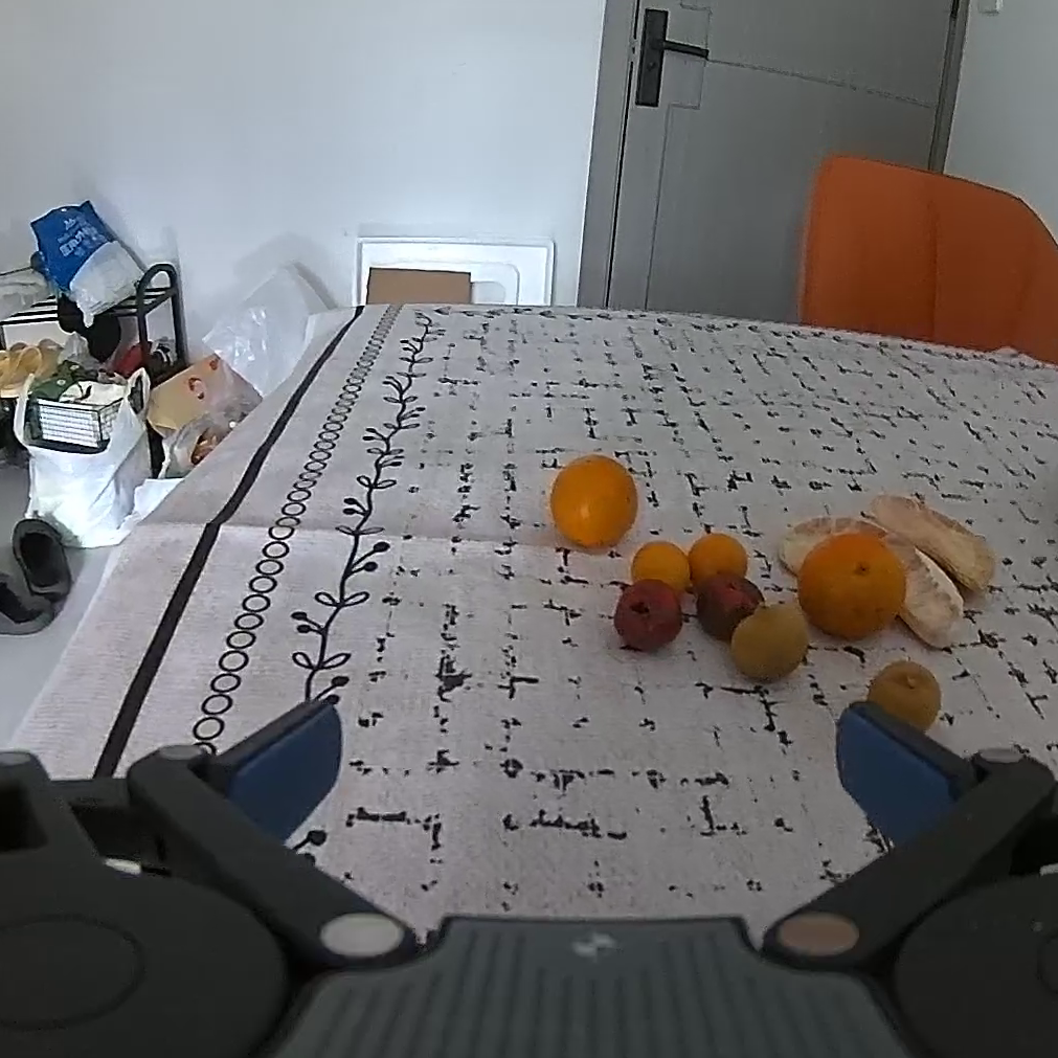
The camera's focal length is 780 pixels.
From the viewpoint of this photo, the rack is 163 centimetres away.
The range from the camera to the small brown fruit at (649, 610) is 27 centimetres.
